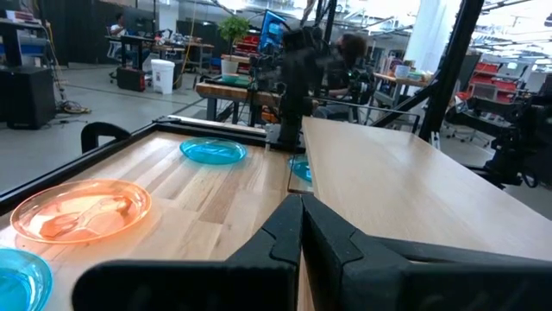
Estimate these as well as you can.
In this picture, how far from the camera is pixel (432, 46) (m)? approx. 4.04 m
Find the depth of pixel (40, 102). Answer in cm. approx. 301 cm
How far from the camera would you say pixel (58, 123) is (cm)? approx. 318 cm
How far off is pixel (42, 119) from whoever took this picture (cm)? approx. 307 cm
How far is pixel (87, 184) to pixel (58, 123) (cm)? approx. 353 cm
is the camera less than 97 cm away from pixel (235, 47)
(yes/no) no
